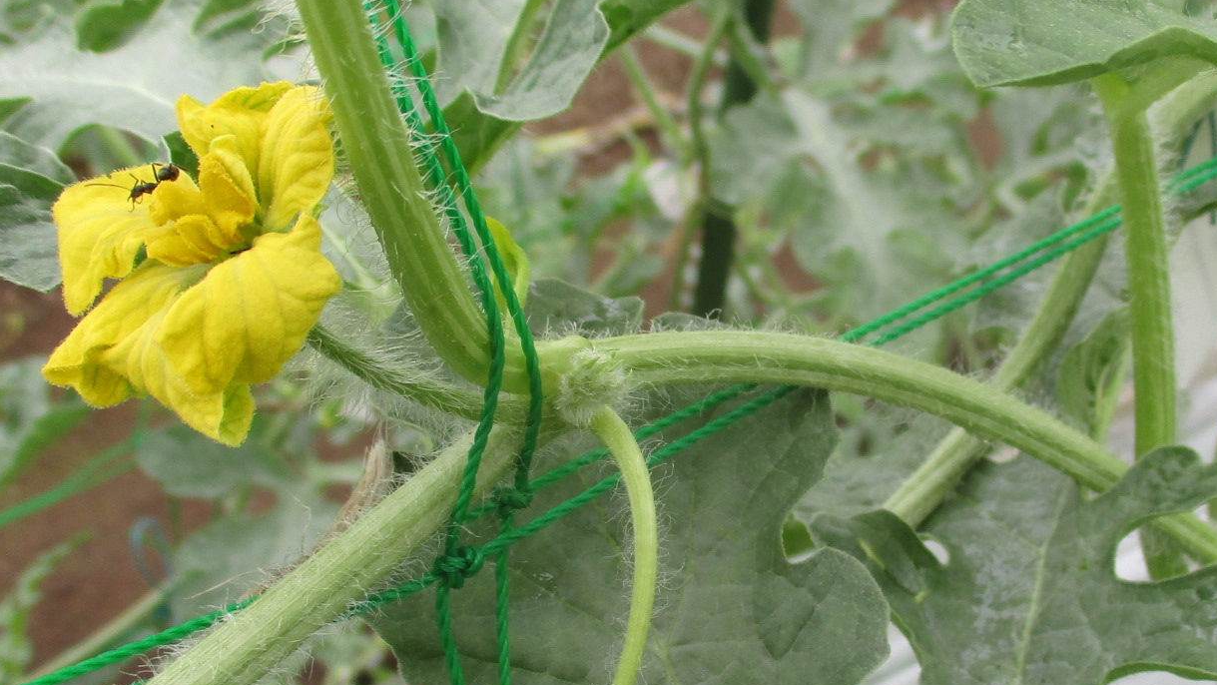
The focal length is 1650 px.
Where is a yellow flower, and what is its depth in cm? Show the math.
Location: (202, 261)
Opposite edges: (112, 404), (300, 89)
Apparent span = √((300 - 112)² + (404 - 89)²) = 367 px
Real span ≈ 3.6 cm
Depth = focal length × real span / apparent span = 1650 × 3.6 / 367 = 16.2 cm
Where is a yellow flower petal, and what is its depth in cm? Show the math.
Location: (251, 311)
Opposite edges: (179, 375), (318, 249)
Apparent span = √((318 - 179)² + (375 - 249)²) = 188 px
Real span ≈ 1.8 cm
Depth = focal length × real span / apparent span = 1650 × 1.8 / 188 = 15.8 cm
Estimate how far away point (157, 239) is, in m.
0.160
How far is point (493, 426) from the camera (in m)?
0.190
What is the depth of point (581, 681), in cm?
21.7
